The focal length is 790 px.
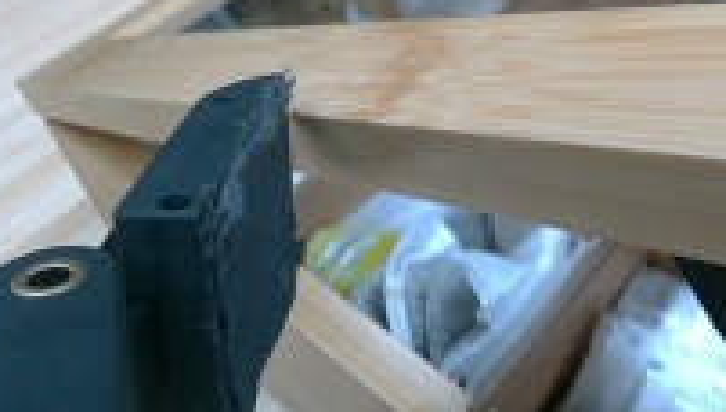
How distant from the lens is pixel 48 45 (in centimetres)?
37.7

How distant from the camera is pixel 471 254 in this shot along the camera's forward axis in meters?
0.19

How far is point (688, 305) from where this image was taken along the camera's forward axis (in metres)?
0.18

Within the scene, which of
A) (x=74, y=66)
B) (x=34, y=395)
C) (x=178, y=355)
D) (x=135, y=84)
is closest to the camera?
(x=34, y=395)

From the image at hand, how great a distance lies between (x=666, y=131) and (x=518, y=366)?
95 mm

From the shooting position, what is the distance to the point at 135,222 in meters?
0.08

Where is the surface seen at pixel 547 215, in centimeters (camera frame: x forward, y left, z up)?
(9.0, -2.2, -0.1)

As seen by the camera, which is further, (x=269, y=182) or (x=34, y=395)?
(x=269, y=182)

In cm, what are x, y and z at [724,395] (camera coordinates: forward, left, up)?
(16.3, -7.7, -4.0)

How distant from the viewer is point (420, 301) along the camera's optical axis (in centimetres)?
18.7

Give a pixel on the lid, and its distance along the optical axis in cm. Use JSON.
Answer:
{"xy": [673, 117], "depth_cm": 7.7}

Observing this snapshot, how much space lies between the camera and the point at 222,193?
84 millimetres

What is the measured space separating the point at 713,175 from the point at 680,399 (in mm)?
107

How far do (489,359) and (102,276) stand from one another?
0.12m

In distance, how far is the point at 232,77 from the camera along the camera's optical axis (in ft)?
0.52

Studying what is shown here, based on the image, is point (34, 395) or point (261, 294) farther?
point (261, 294)

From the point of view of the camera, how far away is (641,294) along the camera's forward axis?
187mm
